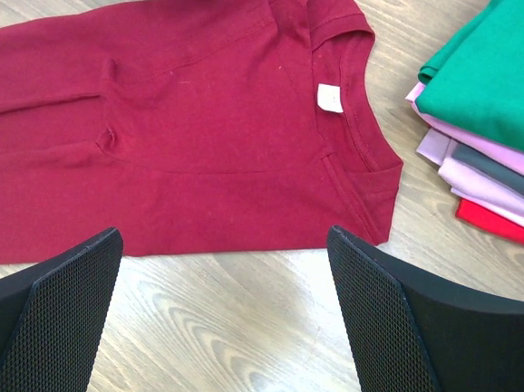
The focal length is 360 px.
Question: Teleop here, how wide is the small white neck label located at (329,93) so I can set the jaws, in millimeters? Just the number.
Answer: 21

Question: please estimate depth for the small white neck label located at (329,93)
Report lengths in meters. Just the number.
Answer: 0.34

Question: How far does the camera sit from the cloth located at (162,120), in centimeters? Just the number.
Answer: 35

